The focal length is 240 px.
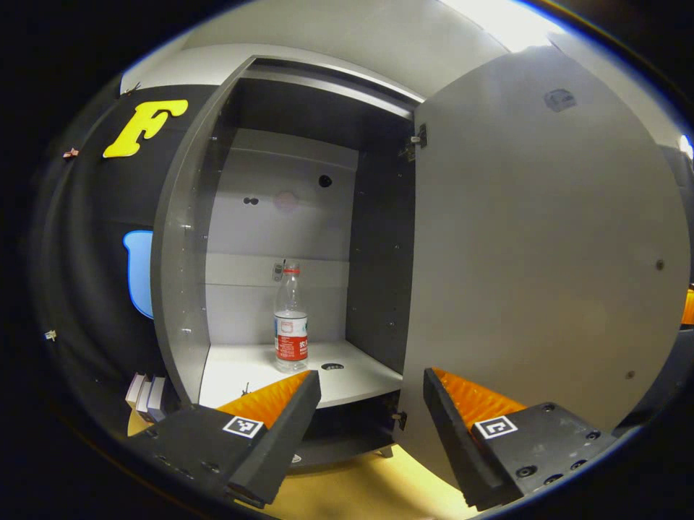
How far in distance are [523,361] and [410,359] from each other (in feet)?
0.67

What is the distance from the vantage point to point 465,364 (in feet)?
0.82

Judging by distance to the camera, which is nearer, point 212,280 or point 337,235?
point 212,280

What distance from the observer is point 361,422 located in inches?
16.98

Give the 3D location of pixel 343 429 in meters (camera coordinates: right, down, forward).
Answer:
(-0.024, 0.446, 0.402)

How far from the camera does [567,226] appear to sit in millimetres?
152

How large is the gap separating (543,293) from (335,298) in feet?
1.62

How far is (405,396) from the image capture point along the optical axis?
0.34 metres

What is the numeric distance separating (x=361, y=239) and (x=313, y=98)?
0.39 metres

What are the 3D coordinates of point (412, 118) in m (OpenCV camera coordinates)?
(0.124, -0.331, 0.378)

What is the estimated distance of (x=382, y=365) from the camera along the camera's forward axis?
44.0cm

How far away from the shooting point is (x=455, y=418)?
7.4cm

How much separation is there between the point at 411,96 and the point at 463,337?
0.52 m

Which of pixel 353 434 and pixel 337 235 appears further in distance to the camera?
pixel 337 235

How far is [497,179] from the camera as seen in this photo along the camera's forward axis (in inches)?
9.06

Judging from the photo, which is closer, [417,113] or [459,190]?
[459,190]

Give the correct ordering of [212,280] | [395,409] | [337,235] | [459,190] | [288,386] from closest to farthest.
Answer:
[288,386] < [459,190] < [395,409] < [212,280] < [337,235]

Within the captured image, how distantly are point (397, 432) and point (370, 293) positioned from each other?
361 millimetres

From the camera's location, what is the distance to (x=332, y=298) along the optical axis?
1.973 feet

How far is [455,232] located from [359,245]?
11.91 inches

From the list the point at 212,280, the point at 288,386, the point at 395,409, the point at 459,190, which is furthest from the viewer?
the point at 212,280

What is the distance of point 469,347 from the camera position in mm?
251

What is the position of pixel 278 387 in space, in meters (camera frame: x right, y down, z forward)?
(-0.043, 0.086, 0.115)
